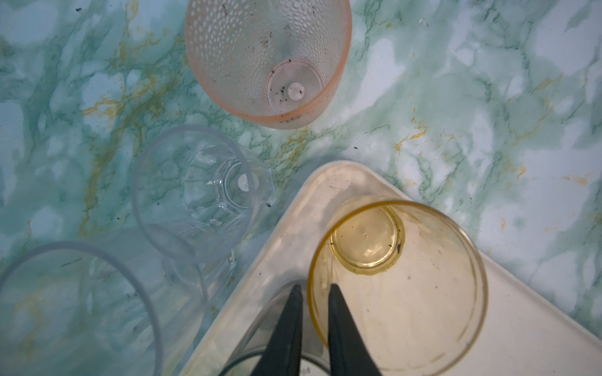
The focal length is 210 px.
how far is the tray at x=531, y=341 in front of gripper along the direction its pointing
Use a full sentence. Moving straight along its axis, the tool tip reaches the level of the tray at x=531, y=341 after 2.6 cm.
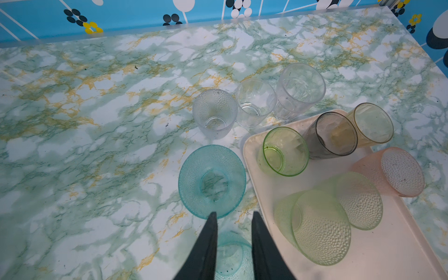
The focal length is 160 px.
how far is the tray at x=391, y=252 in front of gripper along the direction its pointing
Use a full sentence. Moving straight along its axis, the tool tip reaches the level of the tray at x=391, y=252 after 9.2 cm.
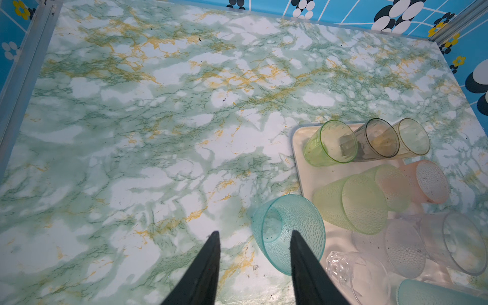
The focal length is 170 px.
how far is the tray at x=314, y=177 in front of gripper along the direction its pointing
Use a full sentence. Moving straight along its axis, the tool tip reaches the level of the tray at x=314, y=177 after 21.7 cm.
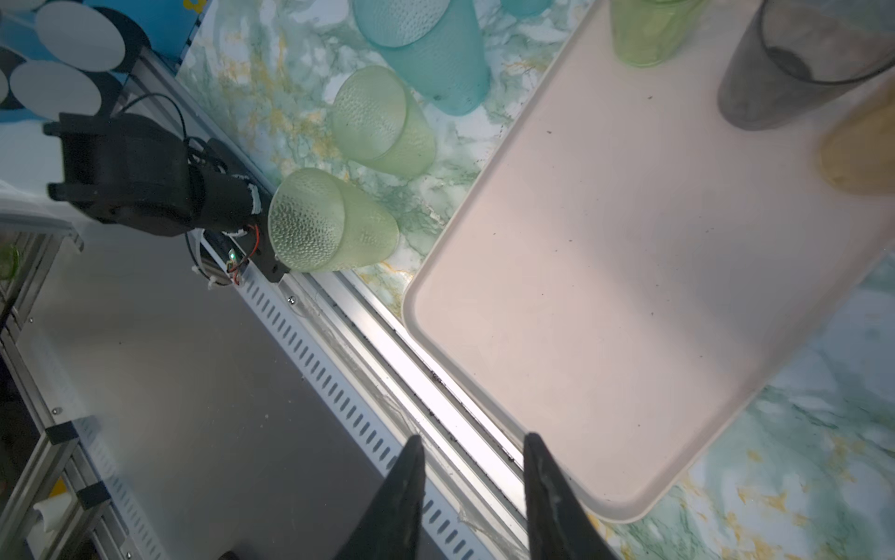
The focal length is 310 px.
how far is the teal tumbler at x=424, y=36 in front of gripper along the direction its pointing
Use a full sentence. Moving straight along its axis, the tool tip reaches the level of the teal tumbler at x=424, y=36 after 18.2 cm.
